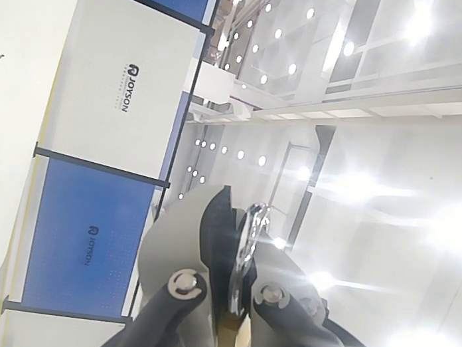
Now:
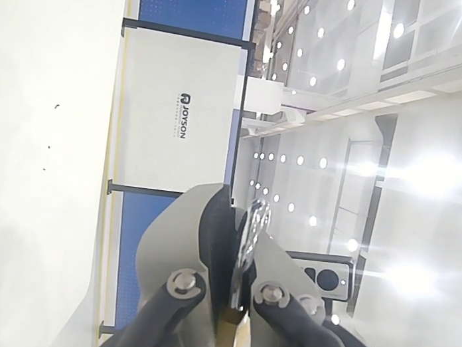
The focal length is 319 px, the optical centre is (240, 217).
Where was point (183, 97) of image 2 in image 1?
[131, 68]
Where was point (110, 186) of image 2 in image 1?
[36, 150]
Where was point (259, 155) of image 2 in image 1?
[200, 143]
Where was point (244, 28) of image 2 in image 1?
[205, 12]
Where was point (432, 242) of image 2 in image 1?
[349, 249]
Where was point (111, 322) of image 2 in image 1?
[18, 297]
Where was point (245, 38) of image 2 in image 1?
[205, 22]
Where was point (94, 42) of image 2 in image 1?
out of view
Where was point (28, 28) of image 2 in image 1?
out of view
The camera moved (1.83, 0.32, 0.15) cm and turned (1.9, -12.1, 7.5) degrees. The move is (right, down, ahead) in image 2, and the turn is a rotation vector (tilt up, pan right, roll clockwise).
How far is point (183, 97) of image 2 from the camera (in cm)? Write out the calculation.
Same point in image 1: (131, 68)
Lens distortion: small
Without the rotation = (131, 68) rotated by (-1.9, 12.1, -7.5) degrees = (187, 98)
Disparity in x = 187 - 183 = 4 px, too small to triangulate
Depth ~ 287.6 cm
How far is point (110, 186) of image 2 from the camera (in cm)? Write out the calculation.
Same point in image 1: (36, 150)
Lens distortion: too large to triangulate
Depth ~ 301.8 cm
